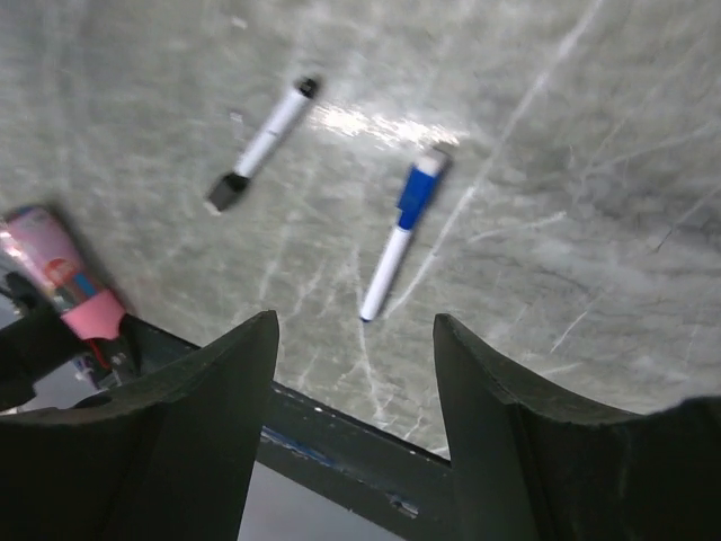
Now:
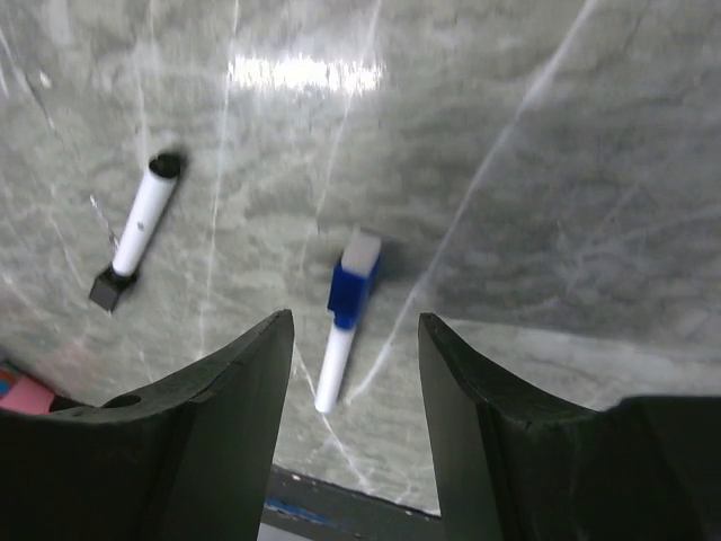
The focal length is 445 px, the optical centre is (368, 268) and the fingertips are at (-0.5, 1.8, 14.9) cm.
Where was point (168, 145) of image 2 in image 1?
[311, 75]
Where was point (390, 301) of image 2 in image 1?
[441, 212]
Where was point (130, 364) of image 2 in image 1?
[207, 277]
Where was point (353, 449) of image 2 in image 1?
[378, 372]
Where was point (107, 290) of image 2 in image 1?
[225, 189]
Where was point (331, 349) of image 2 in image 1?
[384, 260]
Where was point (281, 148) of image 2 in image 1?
[390, 82]
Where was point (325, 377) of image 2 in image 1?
[372, 289]
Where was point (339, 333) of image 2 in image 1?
[396, 240]
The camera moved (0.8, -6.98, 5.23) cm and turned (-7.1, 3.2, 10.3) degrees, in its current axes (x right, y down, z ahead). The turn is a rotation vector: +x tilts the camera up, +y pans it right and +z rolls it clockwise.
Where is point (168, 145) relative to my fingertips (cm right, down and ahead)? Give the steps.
In image 1: (311, 75)
Lens distortion: small
Without the rotation = (311, 75) rotated by (7.1, -3.2, -10.3) degrees = (240, 20)
Disparity in y = 20 - 145 = -125 px
Pixels from centre = 20 - 268 = -248 px
Depth = (focal length * move down - pixels from centre * move ahead) / disparity = (445 * (-6.98) - (-248) * 5.23) / (-125) = (-3106.1 - (-1297.04)) / (-125) = -1809.06 / (-125) = 14.5 cm
Right of the camera = (x - centre x) * depth / focal length = (168 - 368) * 14.5 / 445 = -6.5 cm
Down from the camera = (y - centre y) * depth / focal length = (145 - 268) * 14.5 / 445 = -4.0 cm
Offset = (right, down, depth) - fingertips = (-6.5, -4.0, 14.5) - (-0.5, 1.8, 14.9) = (-6.0, -5.8, -0.4) cm
Is that point where the fingertips would close? no
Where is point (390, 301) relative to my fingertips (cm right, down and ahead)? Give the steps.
In image 1: (441, 212)
Lens distortion: small
Without the rotation = (441, 212) rotated by (7.1, -3.2, -10.3) degrees = (401, 145)
Disparity in y = 145 - 301 = -156 px
Pixels from centre = 145 - 268 = -123 px
Depth = (focal length * move down - pixels from centre * move ahead) / disparity = (445 * (-6.98) - (-123) * 5.23) / (-156) = (-3106.1 - (-643.29)) / (-156) = -2462.81 / (-156) = 15.8 cm
Right of the camera = (x - centre x) * depth / focal length = (390 - 368) * 15.8 / 445 = 0.8 cm
Down from the camera = (y - centre y) * depth / focal length = (301 - 268) * 15.8 / 445 = 1.2 cm
Offset = (right, down, depth) - fingertips = (0.8, 1.2, 15.8) - (-0.5, 1.8, 14.9) = (1.3, -0.6, 0.9) cm
Is that point where the fingertips would close? maybe
